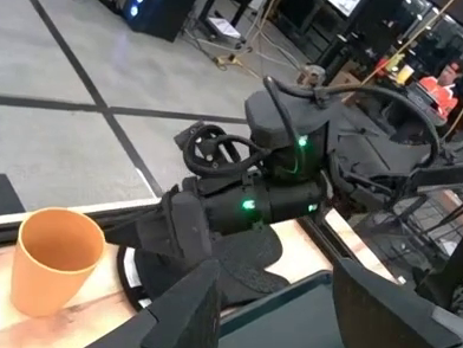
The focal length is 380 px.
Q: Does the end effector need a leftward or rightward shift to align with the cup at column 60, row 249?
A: Left.
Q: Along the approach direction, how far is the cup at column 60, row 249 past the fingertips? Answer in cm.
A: 26.9 cm.
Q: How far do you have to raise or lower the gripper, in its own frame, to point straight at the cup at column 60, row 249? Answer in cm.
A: Down 12.2 cm.
